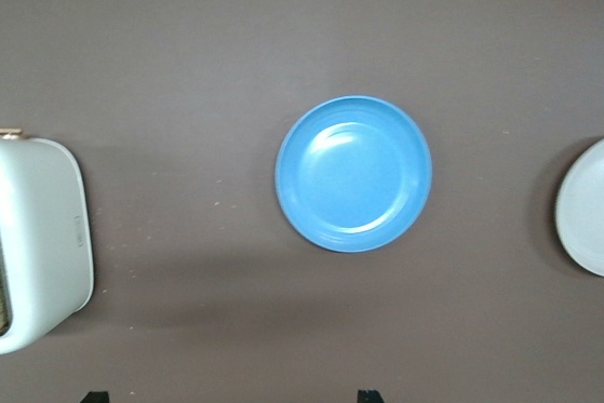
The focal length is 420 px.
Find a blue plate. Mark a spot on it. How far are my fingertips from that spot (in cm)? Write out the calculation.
Where the fingertips would meet: pixel (235, 399), depth ≈ 16.4 cm
Blue plate: pixel (352, 169), depth ≈ 54.7 cm
Ahead = object depth - fingertip depth = 54.7 - 16.4 = 38.3 cm
Right of the fingertips ≈ 12.9 cm
Down from the fingertips ≈ -15.6 cm
Distance = √(ahead² + right² + down²) = √(38.3² + 12.9² + (-15.6)²) = 43.3 cm
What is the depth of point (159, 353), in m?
0.595
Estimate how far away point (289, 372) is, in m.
0.603
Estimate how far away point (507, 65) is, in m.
0.535
